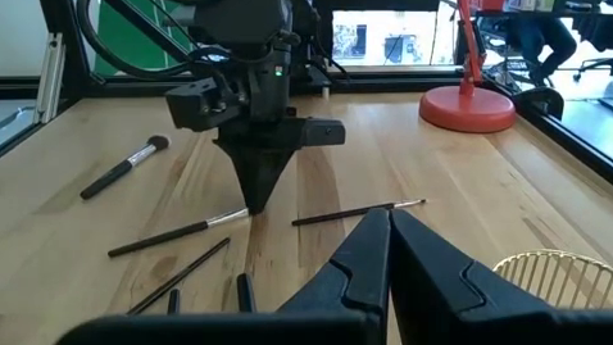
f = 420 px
Q1. In the actual world, the point at (x=105, y=212) is how far from the point at (x=177, y=302)? (Unit: m)
A1. roughly 0.163 m

Q2. Which sits closer to the camera, the point at (x=477, y=234) or the point at (x=177, y=302), in this frame?
A2. the point at (x=177, y=302)

Q3. Out of the point at (x=403, y=249) and the point at (x=241, y=222), which one is the farther away?
A3. the point at (x=241, y=222)

